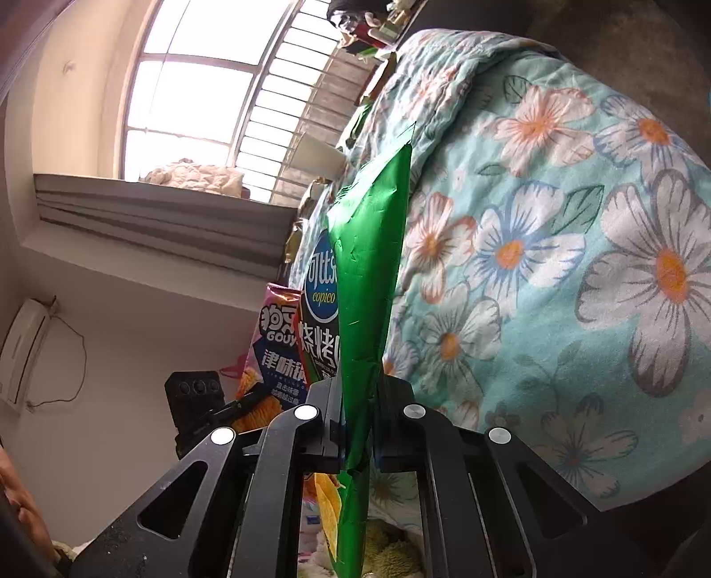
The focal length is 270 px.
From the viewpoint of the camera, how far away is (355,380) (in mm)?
76

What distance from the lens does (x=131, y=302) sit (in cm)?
119.5

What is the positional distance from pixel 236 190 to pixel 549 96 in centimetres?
226.8

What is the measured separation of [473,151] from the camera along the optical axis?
0.172m

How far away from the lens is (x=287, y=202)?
2.613 m

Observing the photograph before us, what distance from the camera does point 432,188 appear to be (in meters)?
0.218

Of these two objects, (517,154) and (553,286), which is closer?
(553,286)

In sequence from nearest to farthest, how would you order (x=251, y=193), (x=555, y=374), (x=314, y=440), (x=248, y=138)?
1. (x=314, y=440)
2. (x=555, y=374)
3. (x=248, y=138)
4. (x=251, y=193)

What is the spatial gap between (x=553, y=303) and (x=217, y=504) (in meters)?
0.138

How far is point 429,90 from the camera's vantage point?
0.722 ft

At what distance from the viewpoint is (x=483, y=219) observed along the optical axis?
158 mm

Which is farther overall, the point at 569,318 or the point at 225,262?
the point at 225,262

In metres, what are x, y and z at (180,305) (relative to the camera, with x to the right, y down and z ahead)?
(-1.043, 0.077, 1.301)

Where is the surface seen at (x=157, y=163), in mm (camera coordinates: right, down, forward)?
(-2104, -1308, 1958)

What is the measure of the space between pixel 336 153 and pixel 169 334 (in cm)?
162.5

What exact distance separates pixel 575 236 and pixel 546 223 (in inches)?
0.78

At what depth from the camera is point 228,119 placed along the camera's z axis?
75.59 inches

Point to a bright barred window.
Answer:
(209,102)

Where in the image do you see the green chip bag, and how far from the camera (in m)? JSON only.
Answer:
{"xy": [369, 276], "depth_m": 0.073}
